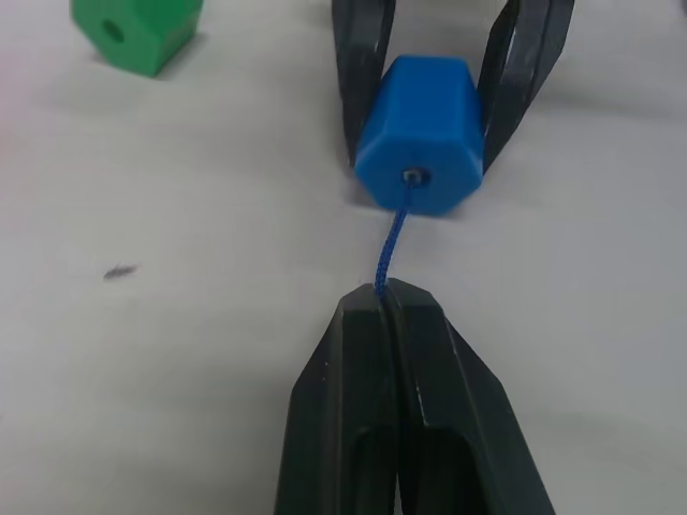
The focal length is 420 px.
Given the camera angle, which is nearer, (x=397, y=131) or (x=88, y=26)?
(x=397, y=131)

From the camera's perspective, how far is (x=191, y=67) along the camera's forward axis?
0.519 feet

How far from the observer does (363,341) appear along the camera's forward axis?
0.067 metres

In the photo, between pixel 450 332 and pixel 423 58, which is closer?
pixel 450 332

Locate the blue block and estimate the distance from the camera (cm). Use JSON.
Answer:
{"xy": [419, 135], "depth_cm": 9.7}

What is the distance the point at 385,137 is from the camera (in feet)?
0.322

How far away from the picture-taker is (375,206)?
123 millimetres

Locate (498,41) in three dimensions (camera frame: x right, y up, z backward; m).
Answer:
(0.041, 0.057, -0.112)

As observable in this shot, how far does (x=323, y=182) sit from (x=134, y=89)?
0.274 feet

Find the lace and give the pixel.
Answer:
(393, 243)

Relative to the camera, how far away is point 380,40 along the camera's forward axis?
0.360ft

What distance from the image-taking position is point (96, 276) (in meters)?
0.112

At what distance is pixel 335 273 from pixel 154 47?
96mm

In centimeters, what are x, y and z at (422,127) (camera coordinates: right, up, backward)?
(1.8, 3.0, -9.7)

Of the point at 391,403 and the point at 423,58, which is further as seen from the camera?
the point at 423,58

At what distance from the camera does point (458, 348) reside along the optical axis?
6.9 centimetres

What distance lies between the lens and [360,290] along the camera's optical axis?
8.9 centimetres

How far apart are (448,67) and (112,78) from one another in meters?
0.124

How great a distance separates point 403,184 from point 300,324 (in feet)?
0.144
